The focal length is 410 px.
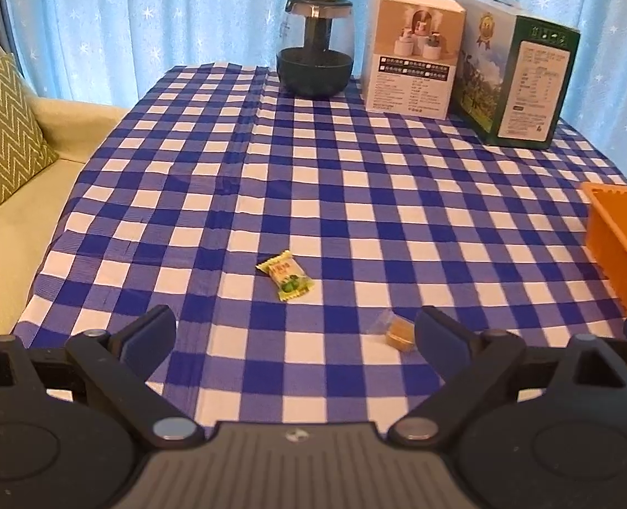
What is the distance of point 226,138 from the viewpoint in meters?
0.506

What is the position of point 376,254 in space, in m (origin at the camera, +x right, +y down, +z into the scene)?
(0.058, 0.000, 0.381)

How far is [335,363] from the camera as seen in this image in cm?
29.3

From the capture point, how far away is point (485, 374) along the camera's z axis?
0.256 ft

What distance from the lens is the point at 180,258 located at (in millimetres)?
350

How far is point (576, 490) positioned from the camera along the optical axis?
0.044 meters

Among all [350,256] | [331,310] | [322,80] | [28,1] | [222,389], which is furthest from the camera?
[28,1]

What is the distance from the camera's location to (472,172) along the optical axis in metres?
0.502

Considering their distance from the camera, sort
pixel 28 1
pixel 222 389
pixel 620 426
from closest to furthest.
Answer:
1. pixel 620 426
2. pixel 222 389
3. pixel 28 1

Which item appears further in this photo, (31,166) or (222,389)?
(31,166)

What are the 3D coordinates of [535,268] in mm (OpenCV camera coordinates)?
(228, 19, 382)

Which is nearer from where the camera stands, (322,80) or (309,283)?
(309,283)

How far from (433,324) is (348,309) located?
0.208m

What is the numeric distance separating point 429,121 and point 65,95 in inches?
45.59

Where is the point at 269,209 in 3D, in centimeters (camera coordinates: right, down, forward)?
(-4.4, -4.5, 41.3)

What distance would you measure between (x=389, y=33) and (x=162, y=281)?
46.6 cm

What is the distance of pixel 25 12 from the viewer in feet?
2.907

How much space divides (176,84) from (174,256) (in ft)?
1.434

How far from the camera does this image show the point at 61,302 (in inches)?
11.68

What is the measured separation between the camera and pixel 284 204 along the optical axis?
1.381 feet

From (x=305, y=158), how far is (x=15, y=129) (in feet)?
3.005

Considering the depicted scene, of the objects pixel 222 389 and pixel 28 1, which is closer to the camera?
pixel 222 389

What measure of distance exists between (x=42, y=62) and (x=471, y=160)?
4.244 feet
